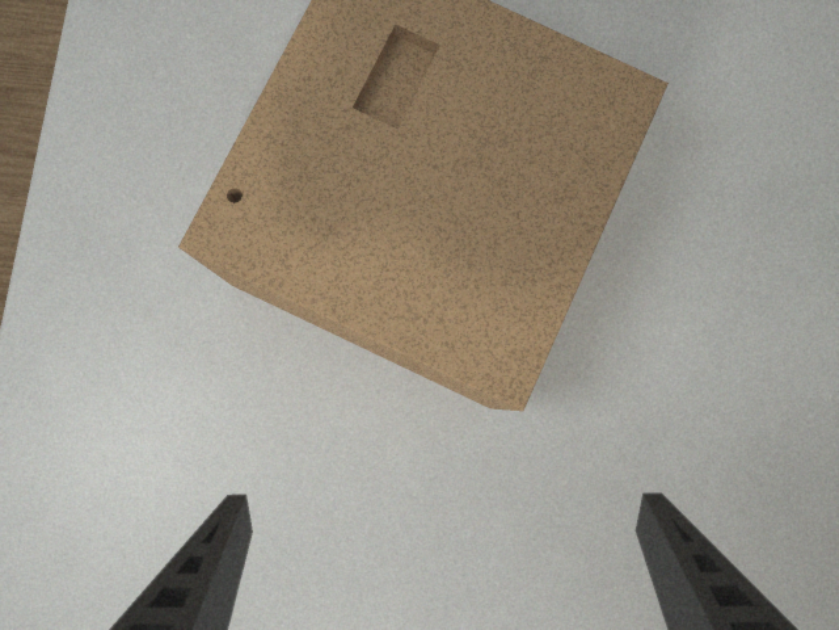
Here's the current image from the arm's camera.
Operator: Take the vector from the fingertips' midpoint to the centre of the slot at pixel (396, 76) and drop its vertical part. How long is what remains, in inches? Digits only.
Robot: 4.6
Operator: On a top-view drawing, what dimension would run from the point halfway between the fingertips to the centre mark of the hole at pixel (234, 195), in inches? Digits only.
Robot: 3.8
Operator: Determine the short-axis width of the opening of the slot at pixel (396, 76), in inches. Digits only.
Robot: 0.6
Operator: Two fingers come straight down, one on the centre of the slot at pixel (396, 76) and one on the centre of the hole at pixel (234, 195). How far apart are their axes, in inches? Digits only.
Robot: 2.4
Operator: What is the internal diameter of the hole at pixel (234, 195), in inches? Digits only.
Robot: 0.2
